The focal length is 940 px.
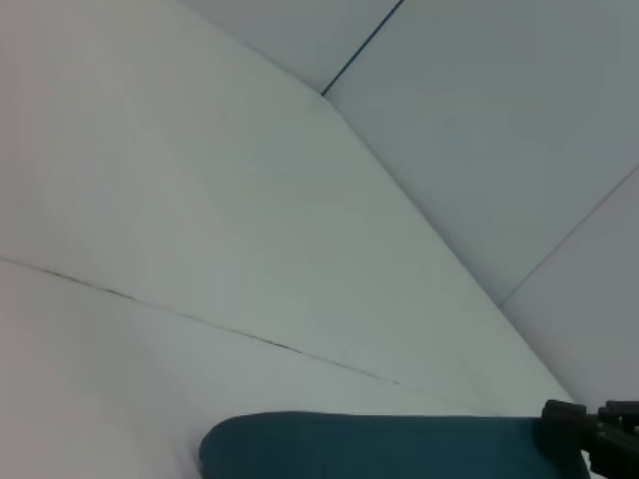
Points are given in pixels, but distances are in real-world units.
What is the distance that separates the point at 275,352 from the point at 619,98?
61.0 centimetres

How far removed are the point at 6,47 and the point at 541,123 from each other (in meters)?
0.62

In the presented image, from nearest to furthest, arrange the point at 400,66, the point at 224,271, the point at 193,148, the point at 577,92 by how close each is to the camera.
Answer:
the point at 224,271 → the point at 193,148 → the point at 577,92 → the point at 400,66

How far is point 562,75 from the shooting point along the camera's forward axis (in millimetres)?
1021

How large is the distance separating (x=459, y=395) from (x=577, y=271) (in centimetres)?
34.0

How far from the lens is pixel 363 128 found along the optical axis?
3.854ft

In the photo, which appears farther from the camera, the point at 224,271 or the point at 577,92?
the point at 577,92

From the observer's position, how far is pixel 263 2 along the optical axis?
1079mm

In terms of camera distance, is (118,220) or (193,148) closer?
(118,220)

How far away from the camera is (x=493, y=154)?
3.449ft

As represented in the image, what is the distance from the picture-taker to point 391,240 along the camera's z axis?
881 millimetres

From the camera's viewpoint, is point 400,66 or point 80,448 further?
point 400,66

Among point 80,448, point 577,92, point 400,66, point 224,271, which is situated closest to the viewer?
point 80,448

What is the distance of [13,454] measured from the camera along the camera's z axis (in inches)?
11.82

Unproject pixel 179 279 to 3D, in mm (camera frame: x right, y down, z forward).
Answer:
(-72, 20, 488)

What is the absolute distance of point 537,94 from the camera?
1.03m

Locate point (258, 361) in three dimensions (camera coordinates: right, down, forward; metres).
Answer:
(-0.031, 0.062, 0.478)

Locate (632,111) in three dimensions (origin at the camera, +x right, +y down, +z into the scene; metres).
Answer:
(0.316, -0.130, 0.959)

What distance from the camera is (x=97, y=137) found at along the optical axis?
1.840 ft

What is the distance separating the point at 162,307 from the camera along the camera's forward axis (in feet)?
1.48

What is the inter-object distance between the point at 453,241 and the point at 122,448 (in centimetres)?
74.8

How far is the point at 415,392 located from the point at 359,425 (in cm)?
14.8

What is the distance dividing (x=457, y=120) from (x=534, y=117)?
0.10 metres
